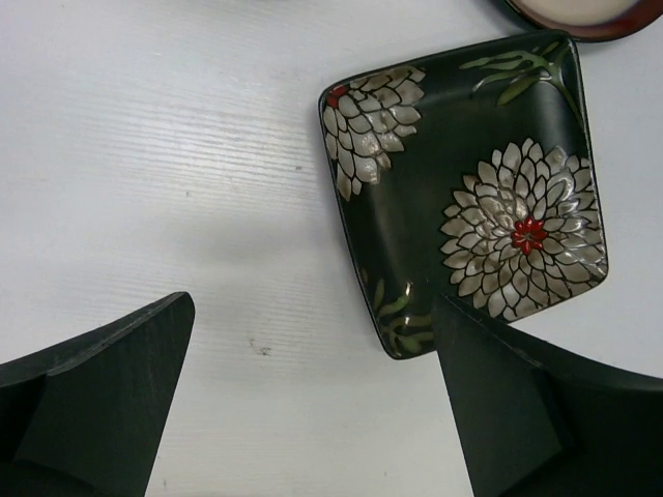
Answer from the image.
Q1. So is the floral plate located at [459, 150] left of the fingers, or right of them?
1: left
2: right
A1. 2

Q2. what is distance of the floral plate located at [459, 150] to the camera
1: 287 millimetres
2: 174 millimetres
A2. 1

